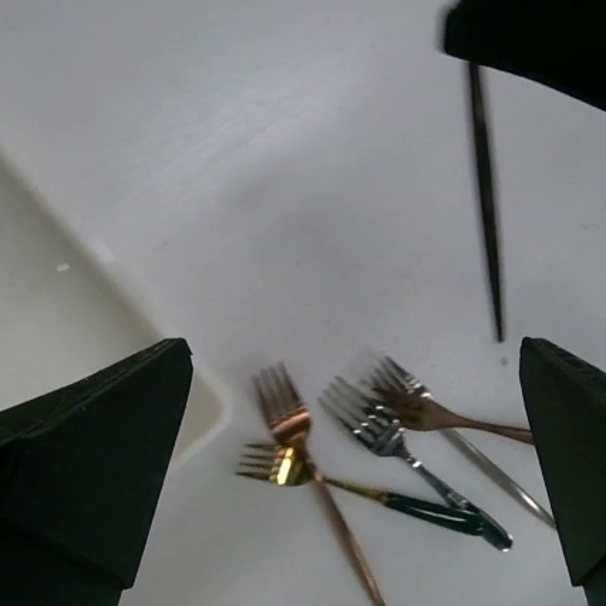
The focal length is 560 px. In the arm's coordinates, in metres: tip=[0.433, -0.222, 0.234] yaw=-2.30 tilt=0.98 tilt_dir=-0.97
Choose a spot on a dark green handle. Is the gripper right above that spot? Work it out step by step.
Dark green handle: at (464, 522)
Going straight down, the gripper lands at: (249, 332)
Error right in the image ≈ 0.151 m
Error up in the image ≈ -0.139 m
Image right, in the arm's axes = (cos(yaw), sin(yaw)) = (cos(-2.30), sin(-2.30)) = (-0.666, -0.746)
Image up, in the arm's axes = (-sin(yaw), cos(yaw)) = (0.746, -0.666)
Move = error right × image right + error up × image up = 0.151 × (-0.666, -0.746) + (-0.139) × (0.746, -0.666) = (-0.204, -0.020) m
New position = tip + move = (0.433, -0.222) + (-0.204, -0.020) = (0.229, -0.242) m
Distance to move = √((-0.204)² + (-0.020)²) = 0.205 m
Lined up (within 0.02 m)? 0.205 ≥ 0.02, so no
